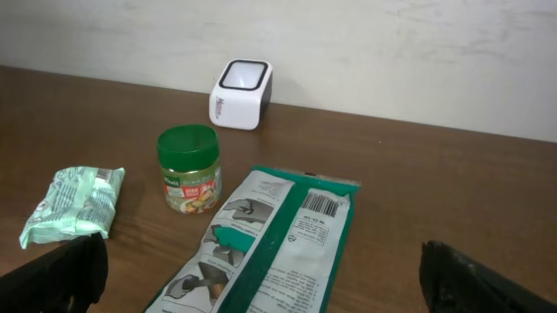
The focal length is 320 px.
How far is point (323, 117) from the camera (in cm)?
60.2
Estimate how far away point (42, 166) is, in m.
0.454
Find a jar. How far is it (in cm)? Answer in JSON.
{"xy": [187, 143], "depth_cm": 33.8}
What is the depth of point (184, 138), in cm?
34.6
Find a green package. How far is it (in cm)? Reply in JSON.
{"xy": [257, 273], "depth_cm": 27.6}
